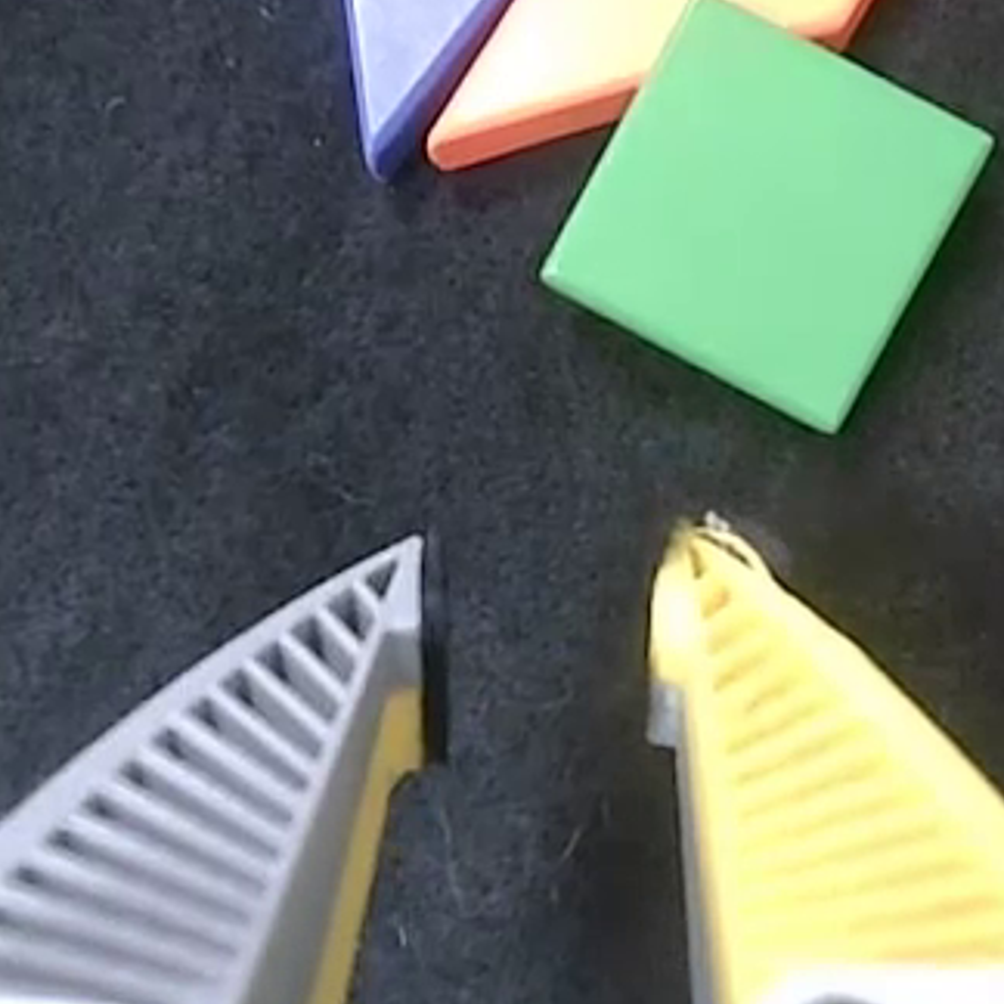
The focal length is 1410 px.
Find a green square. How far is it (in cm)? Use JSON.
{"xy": [776, 190], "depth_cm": 14.5}
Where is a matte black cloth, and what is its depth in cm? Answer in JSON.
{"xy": [4, 342], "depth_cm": 16.6}
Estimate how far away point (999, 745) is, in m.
0.144
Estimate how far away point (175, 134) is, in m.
0.169
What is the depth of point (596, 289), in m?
0.146
